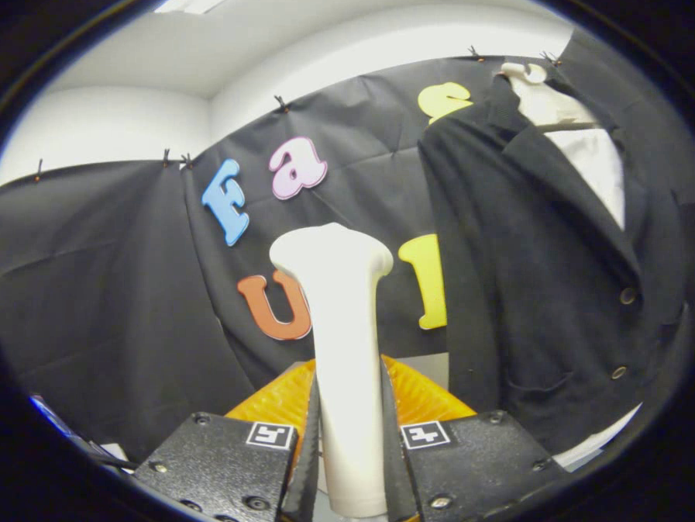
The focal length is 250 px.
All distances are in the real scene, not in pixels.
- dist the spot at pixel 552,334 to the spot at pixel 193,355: 100.3cm
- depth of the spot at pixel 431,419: 7.2cm
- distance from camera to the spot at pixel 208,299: 86.0cm
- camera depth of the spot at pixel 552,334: 18.3cm
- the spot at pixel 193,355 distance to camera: 72.5cm
